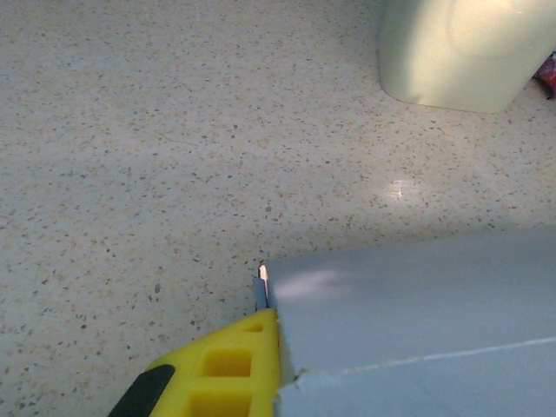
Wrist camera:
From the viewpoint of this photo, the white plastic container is 0.26 m away.
